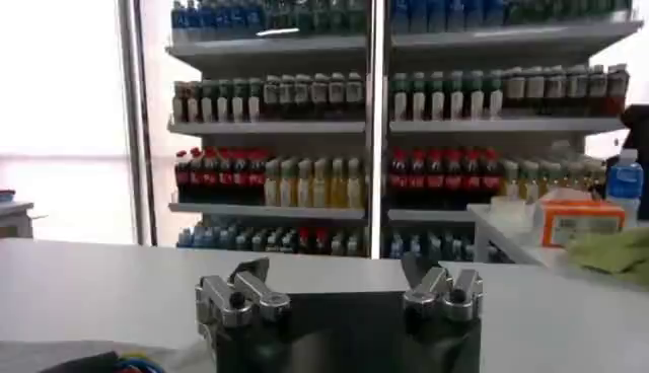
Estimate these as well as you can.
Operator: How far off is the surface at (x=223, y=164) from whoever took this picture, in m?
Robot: In camera coordinates, the surface at (x=223, y=164) has a depth of 1.50 m.
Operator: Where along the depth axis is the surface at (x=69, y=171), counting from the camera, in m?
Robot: Relative to the camera, the surface at (x=69, y=171) sits at a depth of 2.38 m.
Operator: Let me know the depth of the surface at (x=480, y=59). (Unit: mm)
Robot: From the lens, the surface at (x=480, y=59) is about 1473 mm away.
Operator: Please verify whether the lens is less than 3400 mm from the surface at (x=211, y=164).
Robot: yes
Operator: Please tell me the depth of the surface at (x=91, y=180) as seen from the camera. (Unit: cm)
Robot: The surface at (x=91, y=180) has a depth from the camera of 236 cm.
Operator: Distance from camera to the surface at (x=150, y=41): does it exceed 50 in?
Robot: yes
